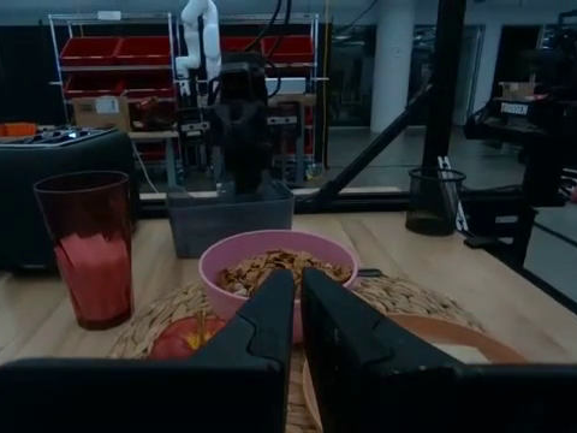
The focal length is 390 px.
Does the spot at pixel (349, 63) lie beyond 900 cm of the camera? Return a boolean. false
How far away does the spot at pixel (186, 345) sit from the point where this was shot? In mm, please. 236 mm
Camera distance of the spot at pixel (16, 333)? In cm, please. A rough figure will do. 39 cm
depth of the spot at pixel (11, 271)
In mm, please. 521 mm
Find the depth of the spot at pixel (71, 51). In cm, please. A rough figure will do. 420 cm
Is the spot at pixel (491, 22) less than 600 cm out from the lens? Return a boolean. true
